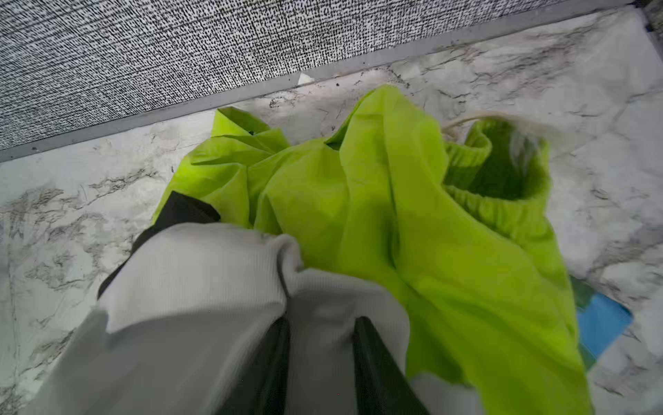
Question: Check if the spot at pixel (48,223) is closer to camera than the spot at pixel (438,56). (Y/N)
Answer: N

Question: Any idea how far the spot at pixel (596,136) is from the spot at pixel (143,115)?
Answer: 0.512 m

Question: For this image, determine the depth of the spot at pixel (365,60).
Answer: 0.285 m

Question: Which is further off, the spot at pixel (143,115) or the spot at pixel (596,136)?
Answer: the spot at pixel (143,115)

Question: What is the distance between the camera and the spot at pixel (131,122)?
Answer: 0.319 m

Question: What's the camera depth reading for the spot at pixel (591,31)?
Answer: 0.226 m

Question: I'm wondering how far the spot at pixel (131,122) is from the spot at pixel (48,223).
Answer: 0.157 m

